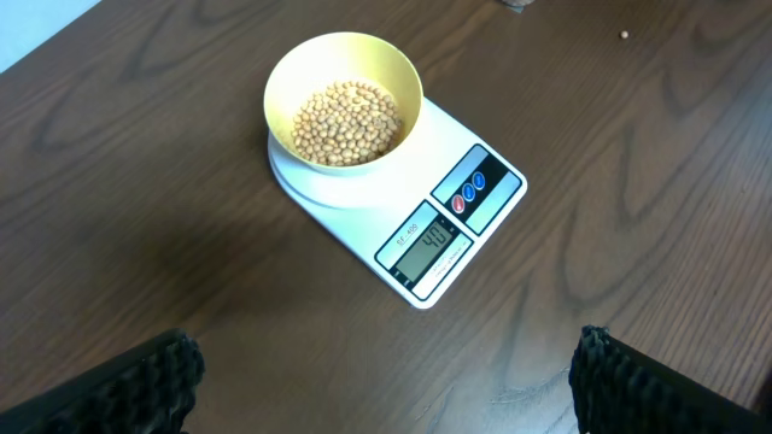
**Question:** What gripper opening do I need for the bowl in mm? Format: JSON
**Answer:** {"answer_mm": 119}

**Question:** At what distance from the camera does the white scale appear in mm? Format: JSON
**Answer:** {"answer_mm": 329}

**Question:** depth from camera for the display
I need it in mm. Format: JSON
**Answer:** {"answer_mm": 323}

